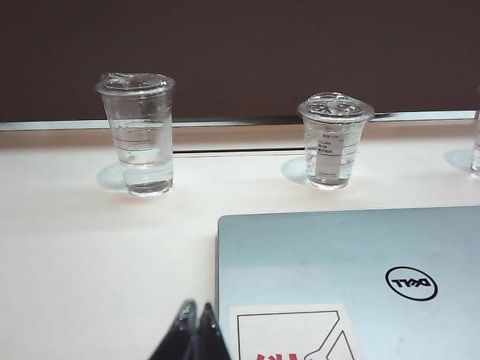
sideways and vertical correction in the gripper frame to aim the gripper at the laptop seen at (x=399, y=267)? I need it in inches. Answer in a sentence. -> To line the gripper up with the laptop seen at (x=399, y=267) in its own frame, it should move 6in to the right and 6in down.
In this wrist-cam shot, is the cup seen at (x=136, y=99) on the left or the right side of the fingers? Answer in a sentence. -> In the photo, the cup seen at (x=136, y=99) is found to the left of the gripper.
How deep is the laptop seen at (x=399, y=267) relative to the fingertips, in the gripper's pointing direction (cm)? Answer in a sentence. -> The approach-axis offset between the TCP and the laptop seen at (x=399, y=267) is 18cm.
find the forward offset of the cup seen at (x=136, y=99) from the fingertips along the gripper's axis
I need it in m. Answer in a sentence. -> Measured along the approach axis, the fingertips are short of the cup seen at (x=136, y=99) by 0.33m.
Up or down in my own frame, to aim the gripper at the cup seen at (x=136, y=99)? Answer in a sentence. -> In the gripper's frame, pointing straight at the cup seen at (x=136, y=99) requires the gripper to move down.
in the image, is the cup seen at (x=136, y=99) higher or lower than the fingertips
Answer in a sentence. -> The cup seen at (x=136, y=99) is higher in the image.
